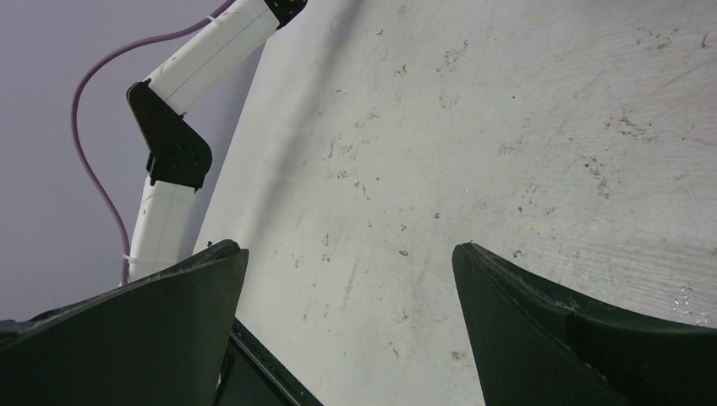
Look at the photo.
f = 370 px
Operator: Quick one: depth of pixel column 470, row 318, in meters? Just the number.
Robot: 0.128
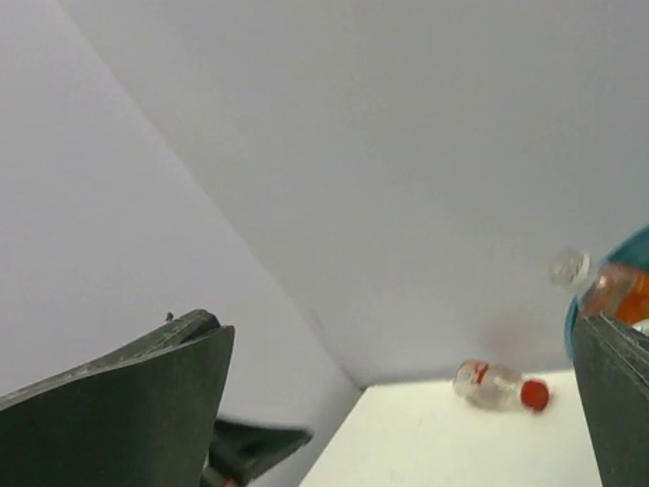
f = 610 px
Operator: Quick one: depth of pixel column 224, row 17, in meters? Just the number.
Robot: 0.824
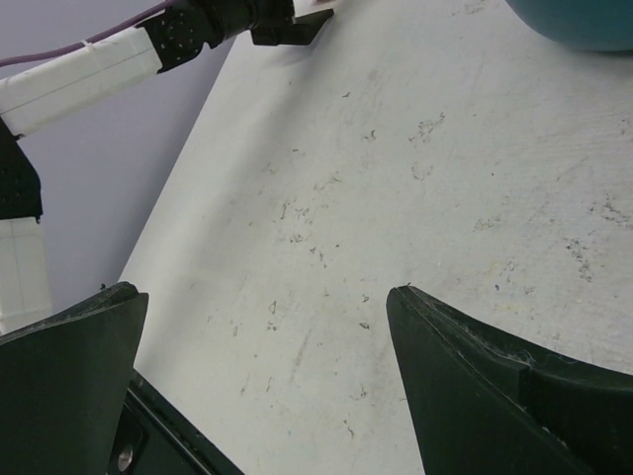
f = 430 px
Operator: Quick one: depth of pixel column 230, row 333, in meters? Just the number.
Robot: 0.477
